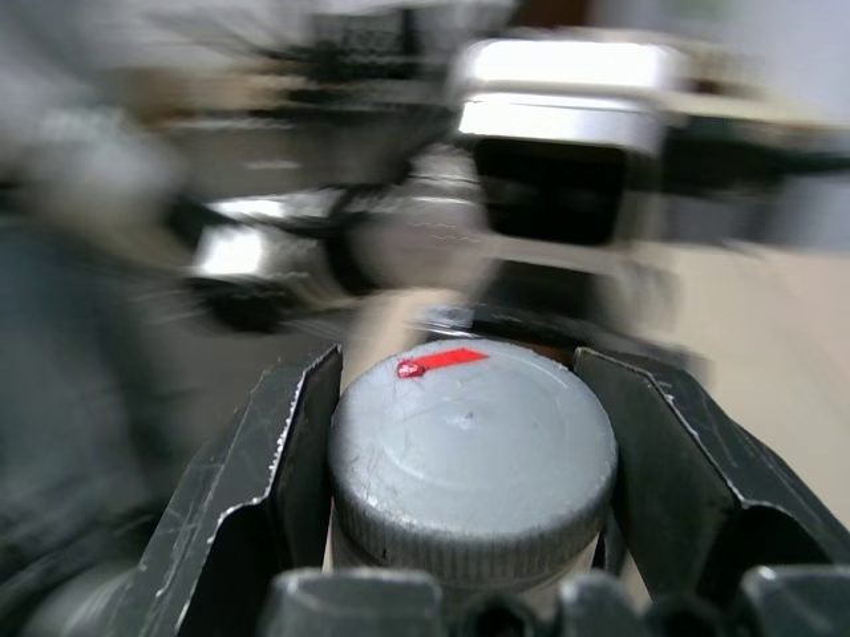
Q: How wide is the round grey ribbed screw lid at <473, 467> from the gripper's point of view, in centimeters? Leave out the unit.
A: 4.2
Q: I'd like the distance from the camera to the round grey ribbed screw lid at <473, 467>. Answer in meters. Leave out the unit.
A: 0.075
